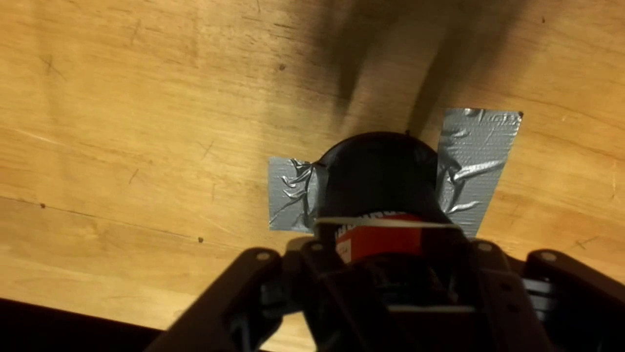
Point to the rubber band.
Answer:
[386,222]

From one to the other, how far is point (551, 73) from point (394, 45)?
96 millimetres

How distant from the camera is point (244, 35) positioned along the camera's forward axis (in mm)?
217

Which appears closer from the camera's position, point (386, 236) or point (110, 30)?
point (386, 236)

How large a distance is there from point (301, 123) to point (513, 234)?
191 millimetres

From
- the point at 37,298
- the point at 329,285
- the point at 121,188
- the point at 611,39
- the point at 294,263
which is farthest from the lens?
the point at 37,298

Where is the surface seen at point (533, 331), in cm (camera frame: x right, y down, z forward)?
(4.7, 3.3, 7.7)

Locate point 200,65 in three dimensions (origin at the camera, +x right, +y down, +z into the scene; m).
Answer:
(-0.072, -0.072, 0.228)

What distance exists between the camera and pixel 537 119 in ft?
0.761

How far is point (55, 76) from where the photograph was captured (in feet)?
0.785

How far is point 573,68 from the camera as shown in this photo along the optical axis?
8.40 inches

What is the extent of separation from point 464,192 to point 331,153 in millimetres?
103

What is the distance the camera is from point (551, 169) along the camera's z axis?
0.251m

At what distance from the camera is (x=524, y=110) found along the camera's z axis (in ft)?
0.754

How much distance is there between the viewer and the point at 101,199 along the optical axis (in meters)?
0.295

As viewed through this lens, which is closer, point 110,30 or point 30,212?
point 110,30

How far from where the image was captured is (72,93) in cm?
24.5

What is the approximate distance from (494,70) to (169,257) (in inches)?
11.77
